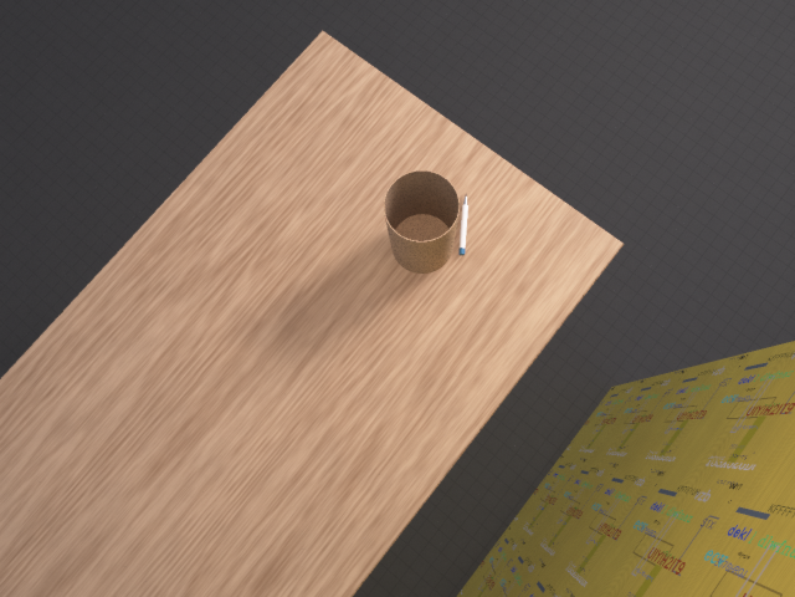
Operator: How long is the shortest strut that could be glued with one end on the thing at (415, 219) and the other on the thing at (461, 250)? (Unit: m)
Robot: 0.01
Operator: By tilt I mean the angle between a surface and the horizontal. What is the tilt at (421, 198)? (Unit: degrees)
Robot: 90
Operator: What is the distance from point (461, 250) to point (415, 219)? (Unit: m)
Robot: 0.09
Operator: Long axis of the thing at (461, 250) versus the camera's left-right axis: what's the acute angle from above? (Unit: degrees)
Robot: 85
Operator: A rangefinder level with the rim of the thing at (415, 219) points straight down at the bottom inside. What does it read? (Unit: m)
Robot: 0.16
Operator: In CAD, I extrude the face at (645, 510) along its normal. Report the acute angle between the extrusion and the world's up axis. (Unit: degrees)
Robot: 90
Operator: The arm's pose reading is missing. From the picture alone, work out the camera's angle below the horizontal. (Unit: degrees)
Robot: 77
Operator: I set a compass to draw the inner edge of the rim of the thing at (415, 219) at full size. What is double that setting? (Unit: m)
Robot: 0.10
